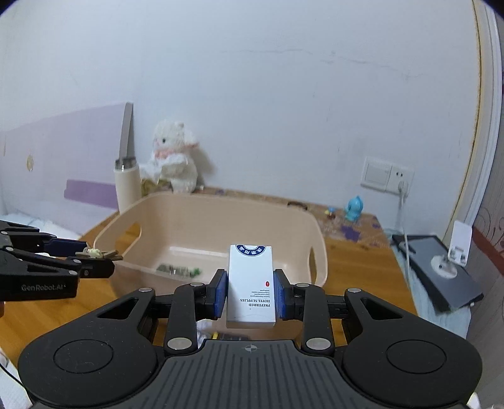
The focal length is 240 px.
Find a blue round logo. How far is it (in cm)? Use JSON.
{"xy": [249, 250], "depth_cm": 14.8}
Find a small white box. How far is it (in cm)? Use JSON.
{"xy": [251, 294], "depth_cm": 12.9}
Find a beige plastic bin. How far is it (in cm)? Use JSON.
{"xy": [189, 230], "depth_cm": 43.1}
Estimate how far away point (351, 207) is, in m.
0.621
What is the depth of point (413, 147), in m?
0.563
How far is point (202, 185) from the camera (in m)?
0.764
